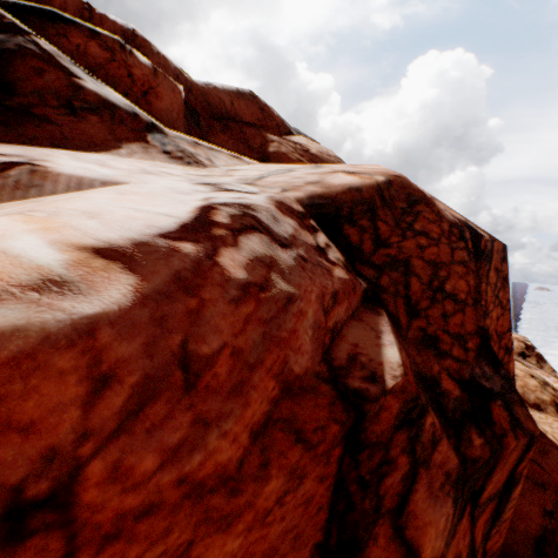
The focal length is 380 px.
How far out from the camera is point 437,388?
5.45 m

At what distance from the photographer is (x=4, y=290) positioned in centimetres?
210

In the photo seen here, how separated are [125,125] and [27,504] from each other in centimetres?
943

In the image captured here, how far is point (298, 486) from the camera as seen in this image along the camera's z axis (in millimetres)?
3586

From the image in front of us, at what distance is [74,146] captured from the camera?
320 inches

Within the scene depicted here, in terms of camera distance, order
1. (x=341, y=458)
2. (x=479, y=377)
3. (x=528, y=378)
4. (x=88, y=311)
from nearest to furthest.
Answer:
(x=88, y=311), (x=341, y=458), (x=479, y=377), (x=528, y=378)

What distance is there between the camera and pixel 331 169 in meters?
8.54

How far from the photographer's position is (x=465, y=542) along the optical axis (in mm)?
5678

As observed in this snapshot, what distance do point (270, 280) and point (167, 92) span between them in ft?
46.5

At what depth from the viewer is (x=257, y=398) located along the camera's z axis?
11.4 feet

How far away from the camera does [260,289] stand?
11.3ft

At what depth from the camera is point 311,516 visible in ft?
12.4

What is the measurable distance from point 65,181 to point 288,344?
4.52 metres

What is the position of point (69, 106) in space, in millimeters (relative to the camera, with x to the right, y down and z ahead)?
(-4907, -4066, 9012)

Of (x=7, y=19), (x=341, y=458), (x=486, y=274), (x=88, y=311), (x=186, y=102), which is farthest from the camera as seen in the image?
(x=186, y=102)

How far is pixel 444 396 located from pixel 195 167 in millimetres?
7468

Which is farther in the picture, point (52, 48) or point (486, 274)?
point (52, 48)

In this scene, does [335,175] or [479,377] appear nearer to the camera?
[479,377]

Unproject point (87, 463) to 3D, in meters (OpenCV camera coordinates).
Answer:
(-1.12, 1.08, 2.24)

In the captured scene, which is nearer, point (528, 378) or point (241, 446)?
point (241, 446)

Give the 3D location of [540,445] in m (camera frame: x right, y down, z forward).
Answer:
(7.69, 4.89, 10.78)

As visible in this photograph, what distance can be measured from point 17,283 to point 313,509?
334 cm

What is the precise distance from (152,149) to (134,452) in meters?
8.27
